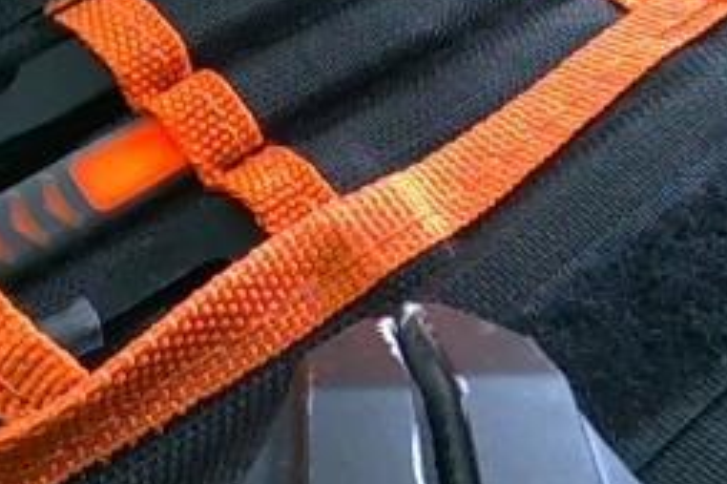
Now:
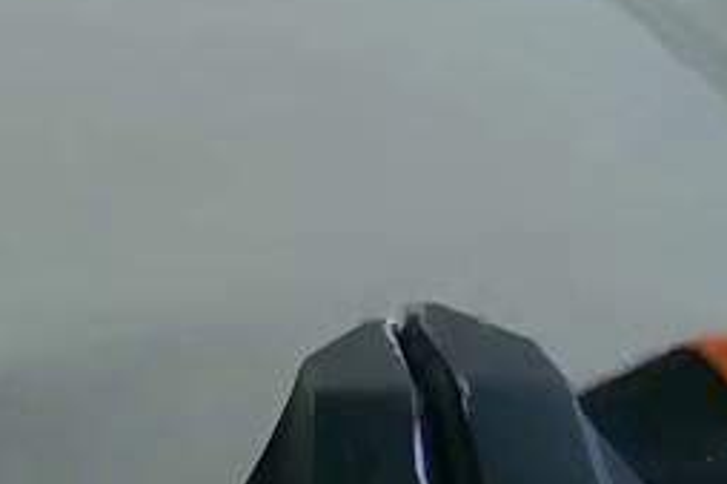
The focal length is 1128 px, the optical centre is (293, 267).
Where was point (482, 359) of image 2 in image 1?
on the gripper
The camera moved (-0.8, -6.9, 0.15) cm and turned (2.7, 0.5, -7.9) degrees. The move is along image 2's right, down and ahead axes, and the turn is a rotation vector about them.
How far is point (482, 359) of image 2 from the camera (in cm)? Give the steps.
Same point in image 1: it moves with the camera, so can't triangulate
Depth by eye ≈ 7.6 cm
